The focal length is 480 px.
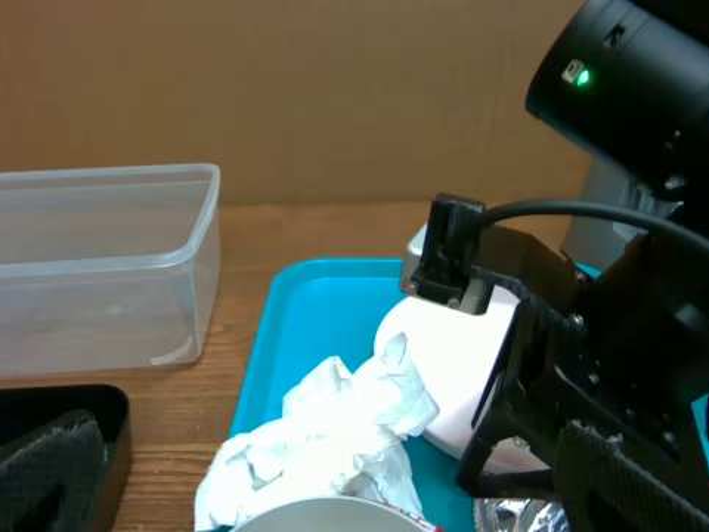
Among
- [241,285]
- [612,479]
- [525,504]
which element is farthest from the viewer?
[241,285]

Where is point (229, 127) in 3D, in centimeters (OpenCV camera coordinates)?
(-15.4, -17.0, 58.3)

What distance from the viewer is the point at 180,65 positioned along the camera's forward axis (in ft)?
1.793

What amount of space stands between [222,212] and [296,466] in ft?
1.415

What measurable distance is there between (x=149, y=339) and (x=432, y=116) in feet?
1.351

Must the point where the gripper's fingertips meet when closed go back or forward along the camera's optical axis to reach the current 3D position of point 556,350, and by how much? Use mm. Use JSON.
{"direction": "forward", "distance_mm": 84}

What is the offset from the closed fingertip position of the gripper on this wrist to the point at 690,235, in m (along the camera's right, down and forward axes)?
(0.111, -0.043, 0.059)

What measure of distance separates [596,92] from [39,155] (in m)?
0.666

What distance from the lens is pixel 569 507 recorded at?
95 millimetres

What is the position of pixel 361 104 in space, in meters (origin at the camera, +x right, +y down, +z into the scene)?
(0.007, -0.192, 0.571)

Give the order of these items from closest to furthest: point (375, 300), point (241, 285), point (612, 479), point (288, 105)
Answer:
point (612, 479), point (375, 300), point (241, 285), point (288, 105)

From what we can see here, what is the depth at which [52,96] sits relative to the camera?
0.565 metres

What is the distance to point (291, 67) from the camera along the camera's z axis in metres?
0.549

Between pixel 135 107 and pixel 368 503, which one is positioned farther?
pixel 135 107

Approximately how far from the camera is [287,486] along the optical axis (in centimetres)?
22.2

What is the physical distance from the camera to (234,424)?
288 mm

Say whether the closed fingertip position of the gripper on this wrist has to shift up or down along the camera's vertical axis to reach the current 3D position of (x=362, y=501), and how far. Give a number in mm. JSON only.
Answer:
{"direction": "down", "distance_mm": 67}

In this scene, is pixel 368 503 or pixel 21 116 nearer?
pixel 368 503

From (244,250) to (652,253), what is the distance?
40.6cm

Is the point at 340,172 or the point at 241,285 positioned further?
the point at 340,172

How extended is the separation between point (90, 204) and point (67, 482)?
1.391 ft

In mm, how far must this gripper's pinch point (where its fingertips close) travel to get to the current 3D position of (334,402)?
160

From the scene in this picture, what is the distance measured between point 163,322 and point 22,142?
443mm

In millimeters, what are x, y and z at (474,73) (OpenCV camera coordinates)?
(138, -222, 557)

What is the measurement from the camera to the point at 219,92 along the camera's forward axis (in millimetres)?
562

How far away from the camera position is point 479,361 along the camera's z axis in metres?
0.357

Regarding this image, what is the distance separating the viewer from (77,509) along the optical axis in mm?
84
